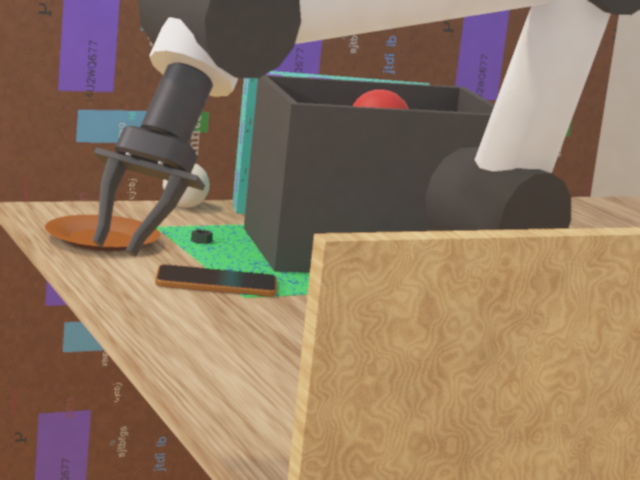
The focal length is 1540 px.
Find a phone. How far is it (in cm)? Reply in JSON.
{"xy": [216, 280], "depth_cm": 189.1}
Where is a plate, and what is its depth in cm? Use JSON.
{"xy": [85, 228], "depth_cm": 206.7}
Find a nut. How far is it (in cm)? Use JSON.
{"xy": [201, 236], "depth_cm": 206.4}
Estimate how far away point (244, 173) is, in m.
2.226
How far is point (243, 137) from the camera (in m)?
2.210
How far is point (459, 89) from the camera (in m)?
2.173
